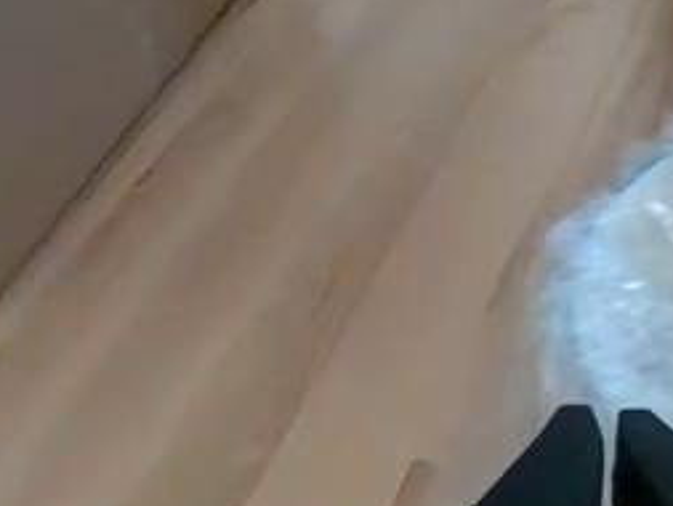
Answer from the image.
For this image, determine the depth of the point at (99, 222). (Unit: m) ~0.381m
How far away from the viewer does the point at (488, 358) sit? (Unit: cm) ~26.6cm
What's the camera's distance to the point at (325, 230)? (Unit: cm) ~33.3cm
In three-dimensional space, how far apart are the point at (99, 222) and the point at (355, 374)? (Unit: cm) ~15.0cm
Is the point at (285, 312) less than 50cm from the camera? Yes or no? yes
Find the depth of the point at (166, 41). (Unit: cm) ~42.7cm
